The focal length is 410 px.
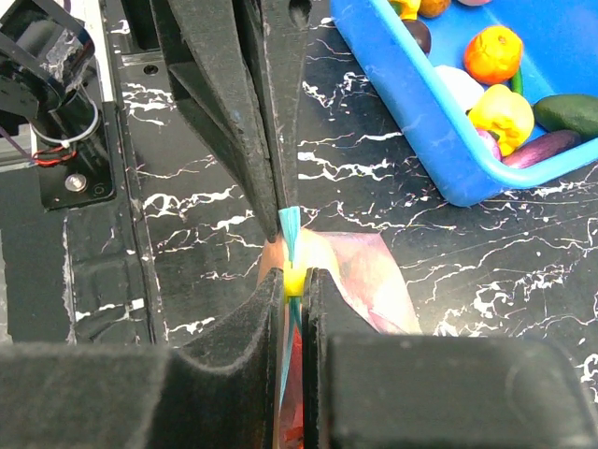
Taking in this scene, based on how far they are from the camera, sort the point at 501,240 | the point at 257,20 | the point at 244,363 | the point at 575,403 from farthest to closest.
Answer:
the point at 501,240
the point at 257,20
the point at 244,363
the point at 575,403

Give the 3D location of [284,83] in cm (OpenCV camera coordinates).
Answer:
(-0.5, -4.7, 13.6)

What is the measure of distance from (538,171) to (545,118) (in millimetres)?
209

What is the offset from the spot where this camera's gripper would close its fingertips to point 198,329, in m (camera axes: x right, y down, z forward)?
(-0.094, 0.081, 0.238)

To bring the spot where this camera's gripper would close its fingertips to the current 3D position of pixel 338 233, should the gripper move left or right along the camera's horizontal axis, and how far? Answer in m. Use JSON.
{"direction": "right", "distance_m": 0.043}

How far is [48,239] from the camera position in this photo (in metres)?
0.407

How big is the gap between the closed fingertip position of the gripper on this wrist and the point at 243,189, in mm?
41

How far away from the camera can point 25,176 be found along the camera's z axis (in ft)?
1.411

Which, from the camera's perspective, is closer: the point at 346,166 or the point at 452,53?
the point at 346,166

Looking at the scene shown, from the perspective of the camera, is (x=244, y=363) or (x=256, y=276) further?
(x=256, y=276)

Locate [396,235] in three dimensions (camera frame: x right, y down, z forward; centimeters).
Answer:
(10.9, 1.2, 44.4)

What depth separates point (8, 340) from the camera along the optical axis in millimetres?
369

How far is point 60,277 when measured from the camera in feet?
1.291

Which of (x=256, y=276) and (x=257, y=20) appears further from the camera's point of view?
(x=256, y=276)

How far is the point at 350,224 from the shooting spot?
1.455 ft

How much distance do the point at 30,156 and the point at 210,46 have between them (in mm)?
399

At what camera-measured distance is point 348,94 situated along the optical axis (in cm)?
51.4

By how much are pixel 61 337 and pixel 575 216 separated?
22.54 inches

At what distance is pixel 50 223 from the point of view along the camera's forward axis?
413 millimetres

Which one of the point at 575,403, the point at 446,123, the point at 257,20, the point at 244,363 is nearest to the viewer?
the point at 575,403

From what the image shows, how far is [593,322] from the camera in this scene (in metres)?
0.425

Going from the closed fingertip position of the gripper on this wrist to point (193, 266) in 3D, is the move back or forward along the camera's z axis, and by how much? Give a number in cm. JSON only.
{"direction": "forward", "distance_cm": 26.1}

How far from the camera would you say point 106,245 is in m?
0.413

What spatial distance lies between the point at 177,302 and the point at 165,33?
29.2 cm

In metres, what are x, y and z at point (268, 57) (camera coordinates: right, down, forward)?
(-0.010, -0.054, 0.132)

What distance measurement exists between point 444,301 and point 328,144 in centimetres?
22.1

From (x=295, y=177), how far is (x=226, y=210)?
11.75 inches
